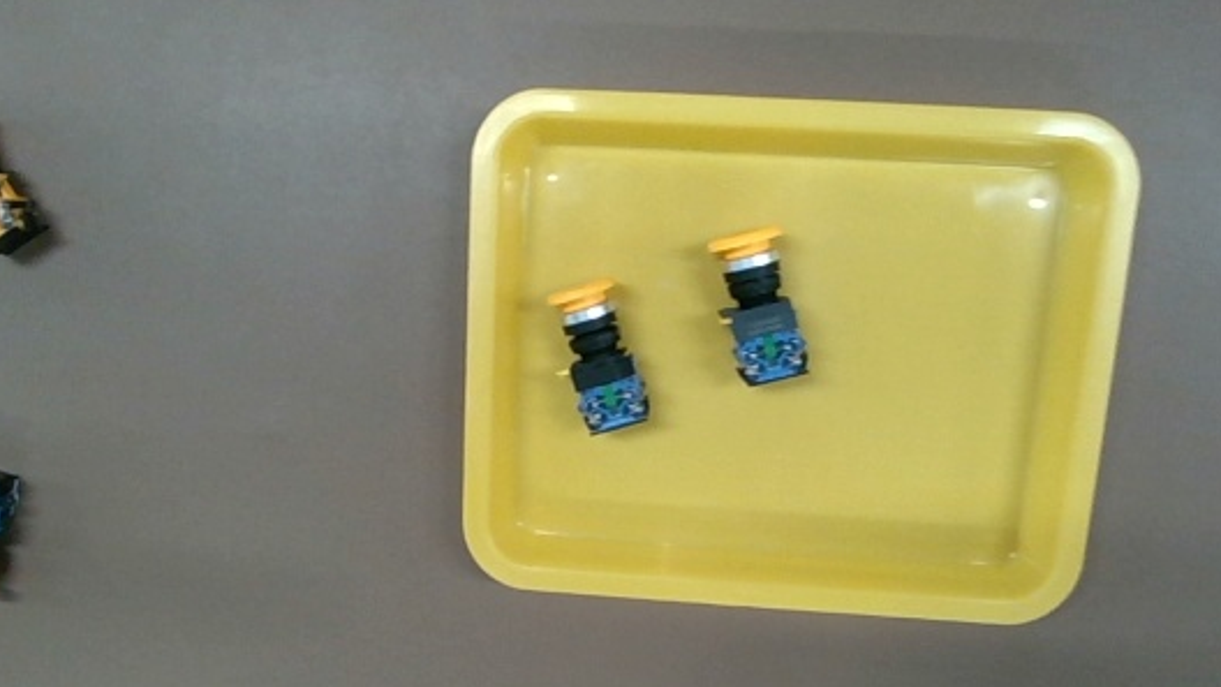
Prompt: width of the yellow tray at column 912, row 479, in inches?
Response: 13.1 in.

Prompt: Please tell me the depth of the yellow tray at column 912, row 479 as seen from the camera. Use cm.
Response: 49.8 cm.

